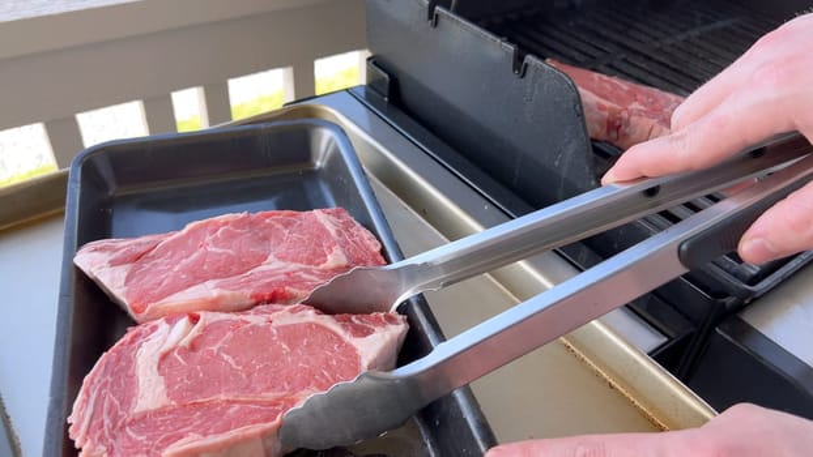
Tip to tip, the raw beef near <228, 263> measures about 0.177 m.
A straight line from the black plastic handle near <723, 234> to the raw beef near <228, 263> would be 0.287 m long.
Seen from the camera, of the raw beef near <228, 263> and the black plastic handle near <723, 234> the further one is the raw beef.
